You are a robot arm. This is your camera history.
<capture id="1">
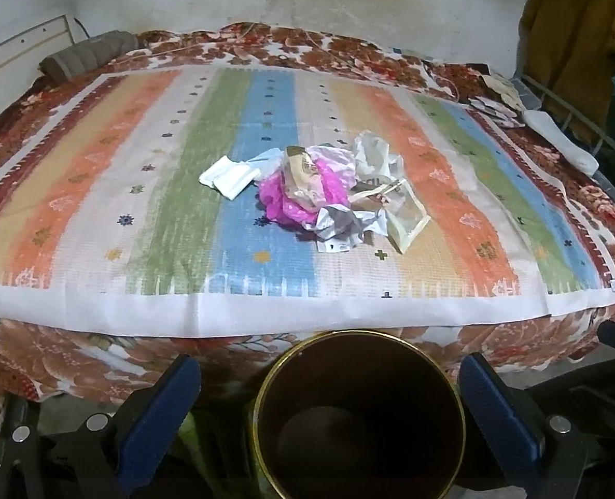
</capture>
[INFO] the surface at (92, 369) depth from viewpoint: 40.3cm
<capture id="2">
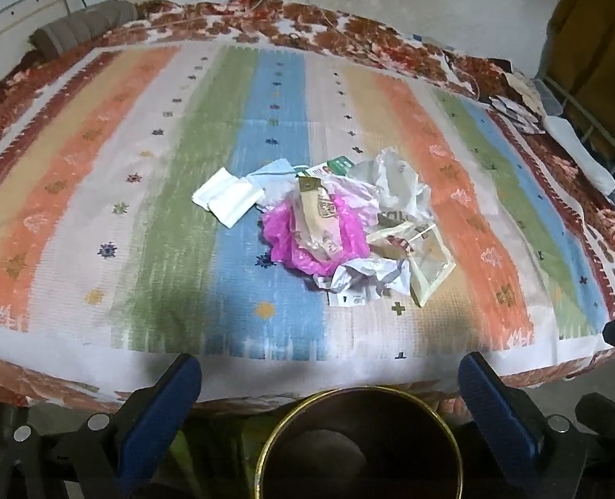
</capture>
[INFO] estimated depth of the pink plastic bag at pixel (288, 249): 32.6cm
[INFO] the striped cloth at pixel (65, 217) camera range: 32.4cm
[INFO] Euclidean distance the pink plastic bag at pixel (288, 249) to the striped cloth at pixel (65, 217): 29.9cm
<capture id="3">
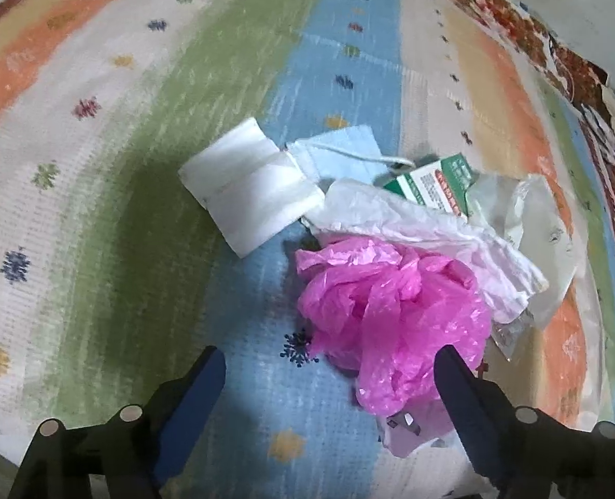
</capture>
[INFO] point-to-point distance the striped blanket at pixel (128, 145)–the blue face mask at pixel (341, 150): 14.6cm
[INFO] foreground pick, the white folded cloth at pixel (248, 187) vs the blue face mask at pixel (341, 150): the white folded cloth
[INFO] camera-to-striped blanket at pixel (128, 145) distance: 18.1cm
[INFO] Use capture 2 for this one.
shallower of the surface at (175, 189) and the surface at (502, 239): the surface at (175, 189)
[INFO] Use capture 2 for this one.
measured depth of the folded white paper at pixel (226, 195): 37.7cm
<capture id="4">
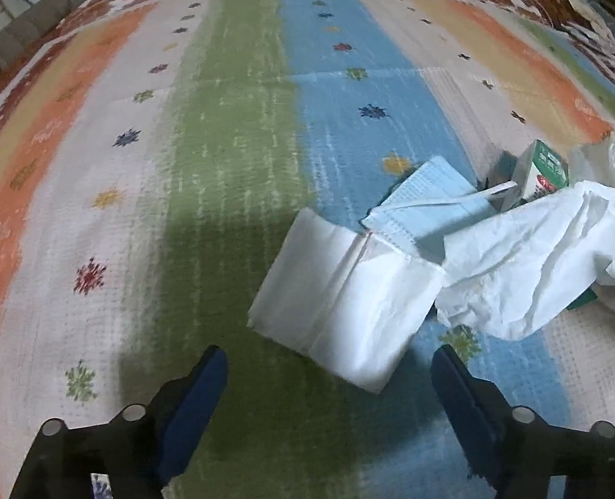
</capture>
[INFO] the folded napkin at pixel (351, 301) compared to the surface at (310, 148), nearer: the folded napkin at pixel (351, 301)
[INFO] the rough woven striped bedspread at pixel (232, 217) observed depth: 17.1cm
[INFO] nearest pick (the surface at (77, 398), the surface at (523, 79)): the surface at (77, 398)
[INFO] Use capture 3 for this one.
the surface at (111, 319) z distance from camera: 14.8cm
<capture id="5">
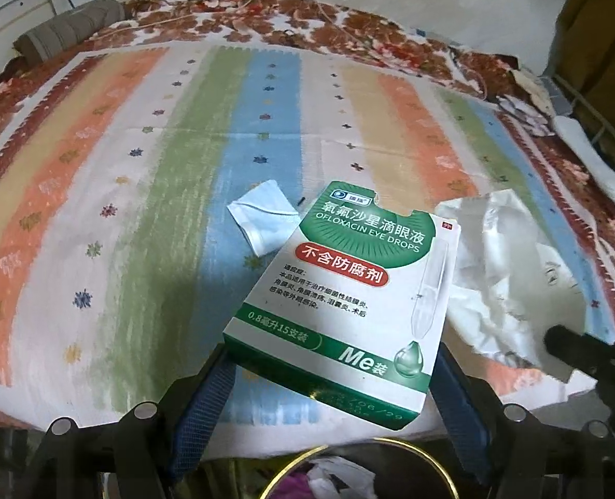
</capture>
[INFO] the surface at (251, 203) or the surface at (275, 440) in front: the surface at (275, 440)
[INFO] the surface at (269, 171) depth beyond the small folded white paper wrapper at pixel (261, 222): 7.7cm
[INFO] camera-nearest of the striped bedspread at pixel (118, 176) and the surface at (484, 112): the striped bedspread at pixel (118, 176)
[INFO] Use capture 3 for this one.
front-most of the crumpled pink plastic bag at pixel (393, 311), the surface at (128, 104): the crumpled pink plastic bag at pixel (393, 311)
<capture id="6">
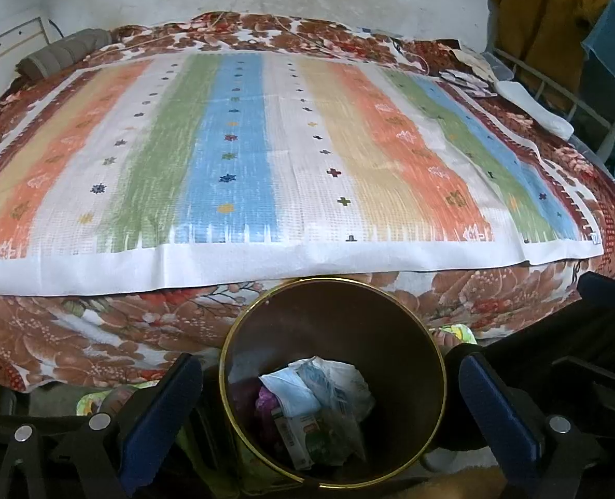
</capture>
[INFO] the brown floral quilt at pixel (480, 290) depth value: 44.8cm
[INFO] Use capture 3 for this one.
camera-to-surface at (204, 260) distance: 17.6cm
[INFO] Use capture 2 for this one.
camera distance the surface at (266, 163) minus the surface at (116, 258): 14.4cm
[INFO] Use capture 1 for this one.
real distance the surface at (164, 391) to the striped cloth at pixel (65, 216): 42.2cm
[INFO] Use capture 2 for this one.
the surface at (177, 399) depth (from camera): 8.9cm
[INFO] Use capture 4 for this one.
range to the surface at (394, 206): 16.1cm
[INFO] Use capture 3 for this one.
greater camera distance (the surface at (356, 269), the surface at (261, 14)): the surface at (261, 14)
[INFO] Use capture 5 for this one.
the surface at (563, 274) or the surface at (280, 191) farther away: the surface at (280, 191)
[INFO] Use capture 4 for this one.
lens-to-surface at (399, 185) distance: 18.5cm
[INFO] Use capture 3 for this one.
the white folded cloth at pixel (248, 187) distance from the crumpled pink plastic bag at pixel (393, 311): 10.5cm
